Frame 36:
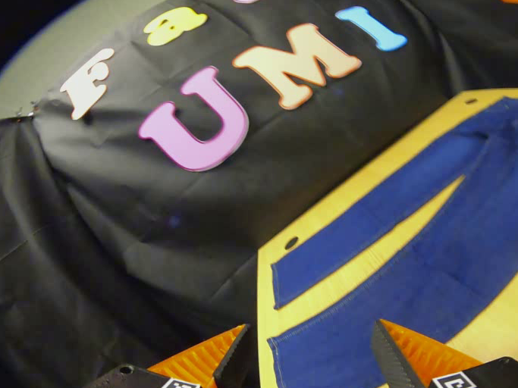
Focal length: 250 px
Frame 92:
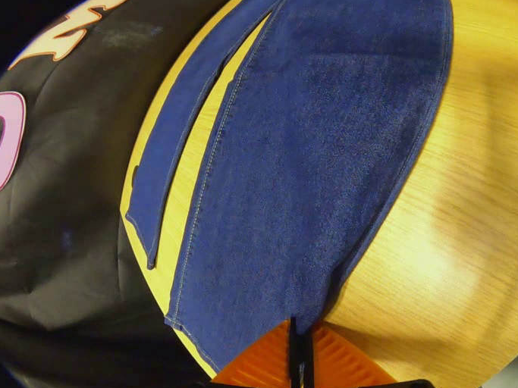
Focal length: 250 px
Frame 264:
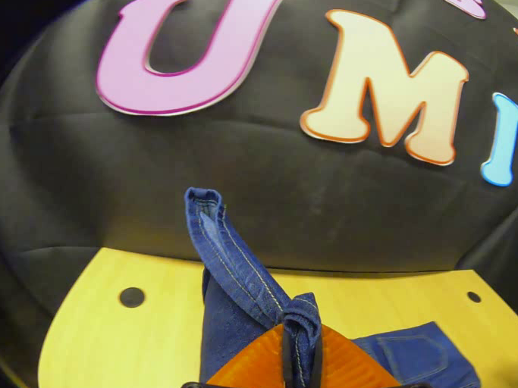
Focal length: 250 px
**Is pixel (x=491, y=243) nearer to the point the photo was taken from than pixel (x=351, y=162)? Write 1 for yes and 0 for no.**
0

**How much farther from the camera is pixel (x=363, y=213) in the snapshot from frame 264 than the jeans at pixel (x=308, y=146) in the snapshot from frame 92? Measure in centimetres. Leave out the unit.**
28.5

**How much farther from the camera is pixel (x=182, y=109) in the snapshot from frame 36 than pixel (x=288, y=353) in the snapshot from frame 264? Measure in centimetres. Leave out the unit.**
57.3

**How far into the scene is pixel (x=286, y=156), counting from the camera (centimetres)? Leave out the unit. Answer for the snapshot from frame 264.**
38.4

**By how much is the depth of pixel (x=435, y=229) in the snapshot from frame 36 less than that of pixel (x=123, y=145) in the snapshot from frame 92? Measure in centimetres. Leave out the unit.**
23.0

